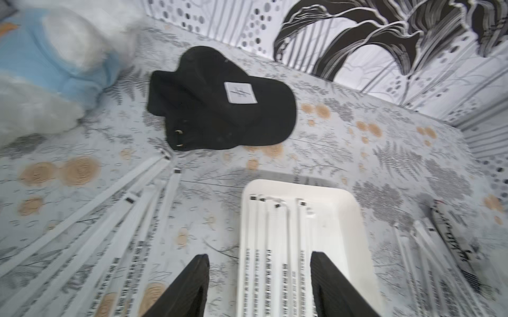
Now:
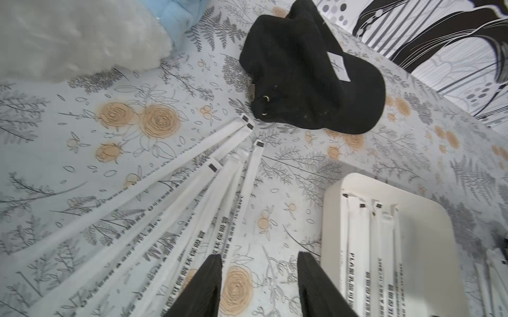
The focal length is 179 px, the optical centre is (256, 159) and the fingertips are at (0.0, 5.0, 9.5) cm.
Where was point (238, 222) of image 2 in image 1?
[155, 243]
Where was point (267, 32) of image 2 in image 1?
[164, 82]
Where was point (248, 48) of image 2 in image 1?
[150, 97]
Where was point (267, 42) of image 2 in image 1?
[165, 90]
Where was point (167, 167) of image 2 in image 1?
[85, 208]
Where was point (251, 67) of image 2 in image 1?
[157, 110]
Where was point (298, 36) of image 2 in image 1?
[182, 82]
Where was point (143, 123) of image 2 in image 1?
[64, 175]
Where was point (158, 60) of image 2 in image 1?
[74, 122]
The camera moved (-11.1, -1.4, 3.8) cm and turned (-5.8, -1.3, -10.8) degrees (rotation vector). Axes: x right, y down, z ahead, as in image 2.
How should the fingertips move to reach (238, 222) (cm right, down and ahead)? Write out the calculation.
Same point in image 1: (155, 243)
Lens distortion: small
Corrected for the turn = (155, 243) rotated by (5.8, 1.3, 10.8) degrees = (152, 202)
Shift in x = 152 - 238 = -86 px
Pixels from centre = 152 - 256 = -104 px
Depth = (focal length * move right - pixels from centre * move ahead) / shift = (179 * (-11.1) - (-104) * 3.8) / (-86) = (-1986.9 - (-395.2)) / (-86) = -1591.7 / (-86) = 18.5 cm
Right of the camera ≈ -1.8 cm
Down from the camera ≈ 6.2 cm
From the fingertips = (right, down, depth) - fingertips = (-1.8, 6.2, 18.5) - (0.0, 5.0, 9.5) = (-1.8, 1.2, 9.0) cm
Between the fingers? no
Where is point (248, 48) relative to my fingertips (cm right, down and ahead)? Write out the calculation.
Same point in image 1: (150, 97)
Lens distortion: small
Corrected for the turn = (150, 97) rotated by (5.8, 1.3, 10.8) degrees = (166, 57)
Shift in x = 166 - 248 = -82 px
Pixels from centre = 166 - 256 = -90 px
Depth = (focal length * move right - pixels from centre * move ahead) / shift = (179 * (-11.1) - (-90) * 3.8) / (-82) = (-1986.9 - (-342)) / (-82) = -1644.9 / (-82) = 20.1 cm
Right of the camera ≈ -0.9 cm
Down from the camera ≈ -11.7 cm
From the fingertips = (right, down, depth) - fingertips = (-0.9, -11.7, 20.1) - (0.0, 5.0, 9.5) = (-0.9, -16.7, 10.6) cm
Between the fingers? no
